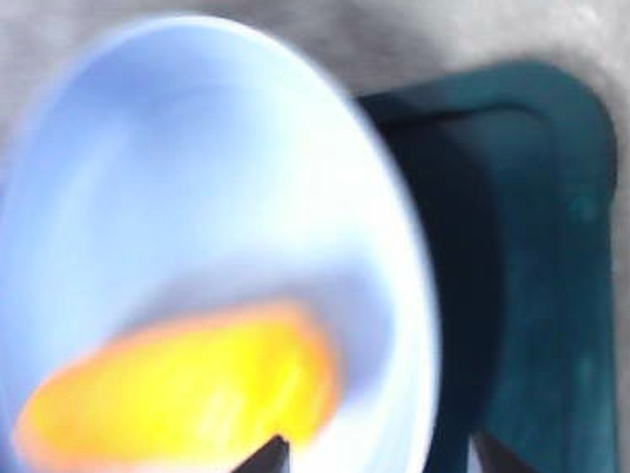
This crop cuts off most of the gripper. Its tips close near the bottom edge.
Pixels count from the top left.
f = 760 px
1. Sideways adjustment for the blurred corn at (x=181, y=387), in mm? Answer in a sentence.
The left/right gap between the gripper fingers and the blurred corn at (x=181, y=387) measures 55mm left.
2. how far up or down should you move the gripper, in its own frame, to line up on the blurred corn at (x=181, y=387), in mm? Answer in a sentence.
The gripper's vertical error to the blurred corn at (x=181, y=387), expressed in its own frame, is 34mm down.
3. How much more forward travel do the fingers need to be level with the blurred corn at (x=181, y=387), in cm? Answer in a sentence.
In the gripper's forward direction, the gap from the tips to the blurred corn at (x=181, y=387) measures 8.2cm.
